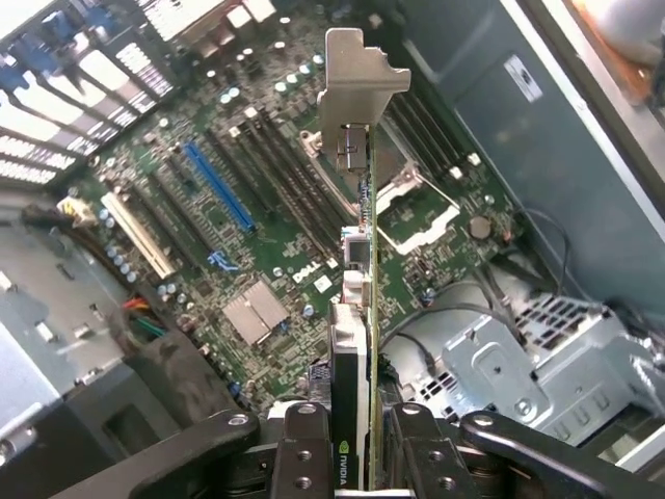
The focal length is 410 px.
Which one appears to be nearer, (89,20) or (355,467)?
(355,467)

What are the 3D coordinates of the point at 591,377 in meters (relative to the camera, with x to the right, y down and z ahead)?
(0.192, 0.091, 0.299)

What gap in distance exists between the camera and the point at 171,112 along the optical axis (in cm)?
35.7

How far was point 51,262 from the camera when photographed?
11.54 inches

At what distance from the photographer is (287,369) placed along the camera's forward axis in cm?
37.1

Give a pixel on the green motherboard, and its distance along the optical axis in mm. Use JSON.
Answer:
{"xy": [260, 238], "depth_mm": 364}

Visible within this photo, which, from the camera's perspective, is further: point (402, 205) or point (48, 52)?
point (402, 205)

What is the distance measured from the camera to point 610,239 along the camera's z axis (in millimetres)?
288

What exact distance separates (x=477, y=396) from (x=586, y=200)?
160mm

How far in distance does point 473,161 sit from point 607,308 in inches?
6.16

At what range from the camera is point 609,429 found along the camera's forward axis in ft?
0.987

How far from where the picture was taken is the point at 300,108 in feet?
1.168

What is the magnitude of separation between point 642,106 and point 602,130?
0.232m

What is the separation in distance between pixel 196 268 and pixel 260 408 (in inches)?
5.44

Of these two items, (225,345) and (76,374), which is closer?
(76,374)

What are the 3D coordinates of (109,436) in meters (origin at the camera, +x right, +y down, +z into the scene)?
(-0.124, 0.101, 0.226)

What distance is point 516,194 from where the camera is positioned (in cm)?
36.6

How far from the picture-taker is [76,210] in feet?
1.091
